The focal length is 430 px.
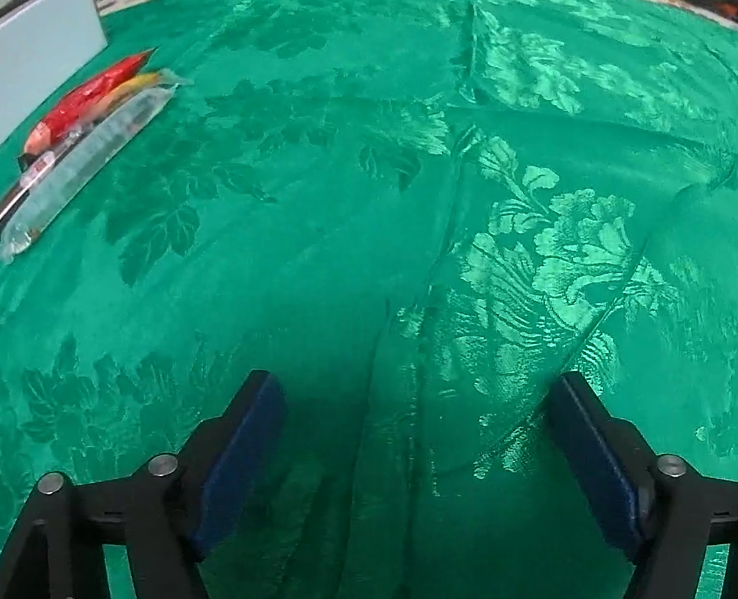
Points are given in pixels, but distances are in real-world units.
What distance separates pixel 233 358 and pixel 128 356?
0.147 ft

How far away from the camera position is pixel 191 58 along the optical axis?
0.288 meters

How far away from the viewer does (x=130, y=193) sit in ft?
0.636

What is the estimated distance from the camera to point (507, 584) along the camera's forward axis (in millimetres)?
91

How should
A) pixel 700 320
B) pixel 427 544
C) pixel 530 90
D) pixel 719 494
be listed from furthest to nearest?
pixel 530 90 > pixel 700 320 > pixel 427 544 > pixel 719 494

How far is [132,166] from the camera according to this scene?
0.208m

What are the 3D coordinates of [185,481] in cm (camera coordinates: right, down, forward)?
(-3.7, 3.6, 7.4)

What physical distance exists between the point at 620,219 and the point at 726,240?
0.191 feet

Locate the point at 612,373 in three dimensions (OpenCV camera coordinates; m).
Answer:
(0.077, 0.025, 0.120)

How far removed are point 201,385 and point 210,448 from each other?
0.053 meters

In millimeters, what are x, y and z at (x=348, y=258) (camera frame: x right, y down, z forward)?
(-7, -15, 156)

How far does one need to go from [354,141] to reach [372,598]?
18.6 centimetres

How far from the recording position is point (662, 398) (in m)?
0.112

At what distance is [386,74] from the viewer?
23.3 centimetres

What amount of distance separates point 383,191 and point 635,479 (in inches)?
5.59

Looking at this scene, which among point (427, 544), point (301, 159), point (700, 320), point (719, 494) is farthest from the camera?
point (301, 159)

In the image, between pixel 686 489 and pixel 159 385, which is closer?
pixel 686 489

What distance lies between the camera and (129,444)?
0.398 ft

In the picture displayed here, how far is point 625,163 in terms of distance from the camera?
0.563 ft

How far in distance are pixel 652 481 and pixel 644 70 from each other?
30.0 cm

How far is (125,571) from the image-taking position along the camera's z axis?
0.097 metres

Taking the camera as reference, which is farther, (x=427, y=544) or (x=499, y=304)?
(x=499, y=304)

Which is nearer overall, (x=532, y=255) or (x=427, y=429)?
(x=427, y=429)
